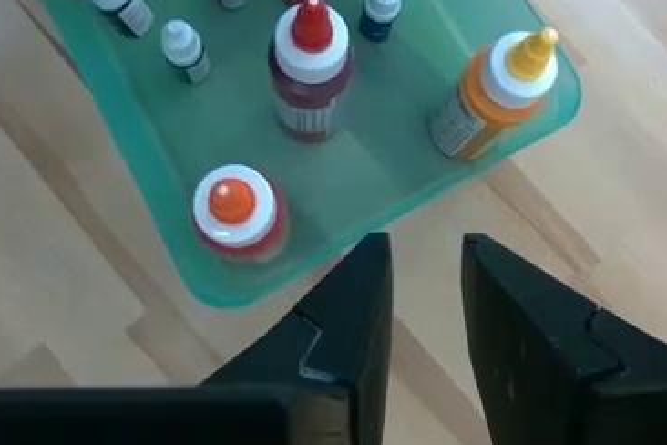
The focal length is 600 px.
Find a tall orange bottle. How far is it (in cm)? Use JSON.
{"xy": [513, 73], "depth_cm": 22.1}
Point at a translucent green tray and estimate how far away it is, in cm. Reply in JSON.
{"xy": [354, 179], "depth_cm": 30.6}
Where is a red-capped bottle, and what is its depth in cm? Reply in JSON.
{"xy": [308, 55], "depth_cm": 21.4}
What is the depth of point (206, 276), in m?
0.287
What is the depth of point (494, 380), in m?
0.092
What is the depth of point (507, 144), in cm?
31.7
